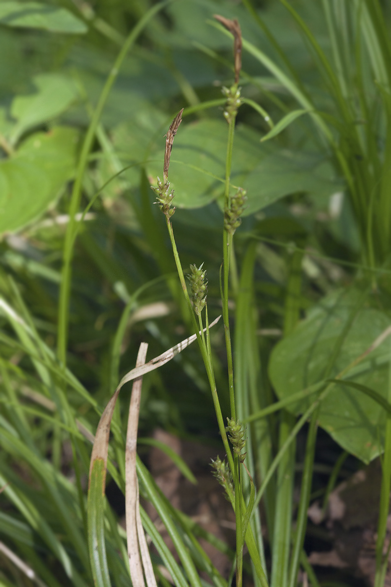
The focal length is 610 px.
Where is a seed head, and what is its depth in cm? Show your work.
Pixel: (198, 287)
Edge pixels: (196, 265), (199, 315)
Span in the image = √((199 − 196)² + (315 − 265)²) = 50 px
Actual span ≈ 1.1 cm
Depth = focal length × actual span ÷ span in the image = 610 × 1.1 ÷ 50 = 13.4 cm
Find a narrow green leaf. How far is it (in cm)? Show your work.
Pixel: (248, 510)
Edge pixels: (242, 545), (250, 477)
Span in the image = √((250 − 242)² + (545 − 477)²) = 68 px
Actual span ≈ 1.7 cm
Depth = focal length × actual span ÷ span in the image = 610 × 1.7 ÷ 68 = 15.2 cm
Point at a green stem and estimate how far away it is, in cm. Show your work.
Pixel: (226, 264)
Edge pixels: (231, 121), (231, 416)
Span in the image = 416 − 121 = 295 px
Actual span ≈ 7.0 cm
Depth = focal length × actual span ÷ span in the image = 610 × 7.0 ÷ 295 = 14.5 cm
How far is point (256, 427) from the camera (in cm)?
20.9
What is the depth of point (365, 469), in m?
0.21
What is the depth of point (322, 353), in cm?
21.9
